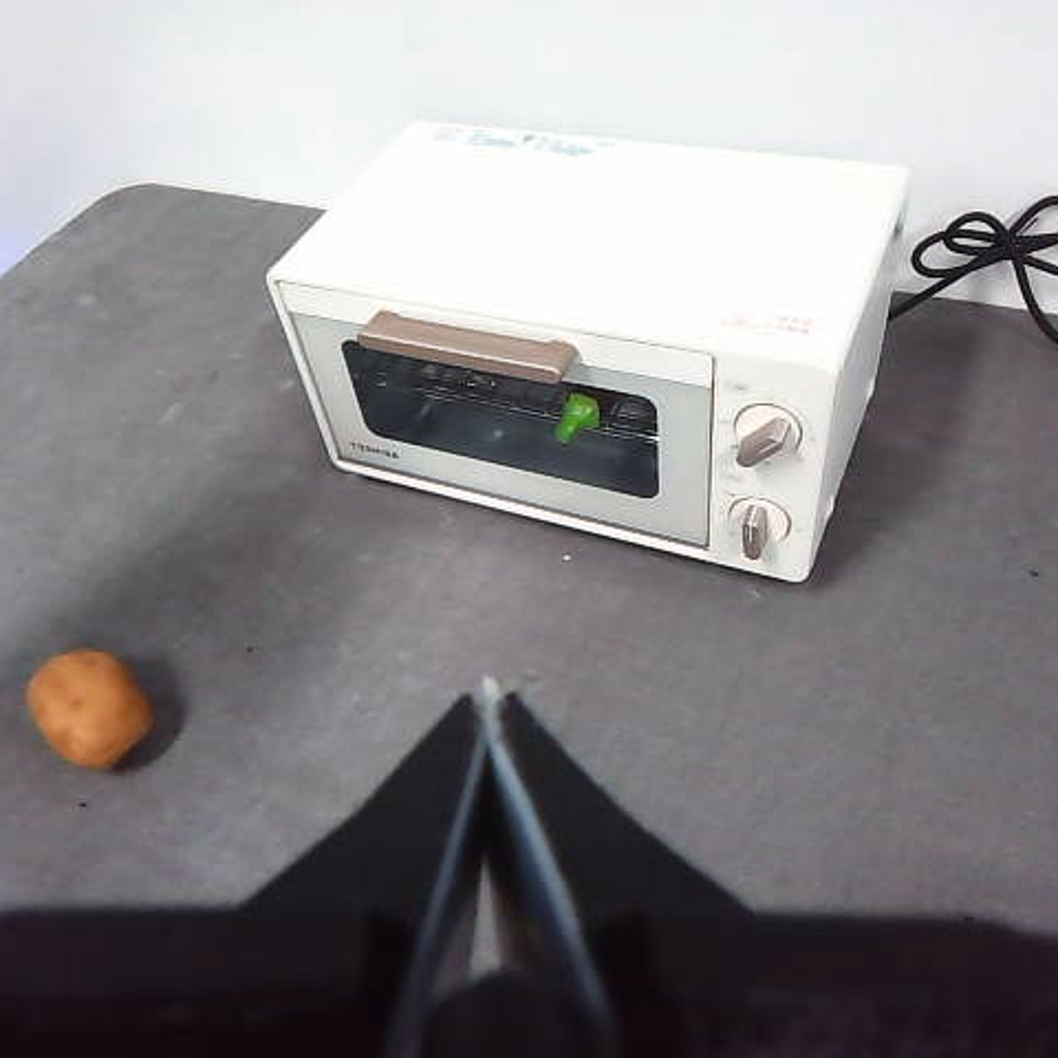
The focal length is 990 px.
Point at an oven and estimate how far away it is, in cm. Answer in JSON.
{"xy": [596, 344], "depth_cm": 56.2}
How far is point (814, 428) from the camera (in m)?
0.540
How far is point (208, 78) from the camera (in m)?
1.019
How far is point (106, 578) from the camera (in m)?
0.746
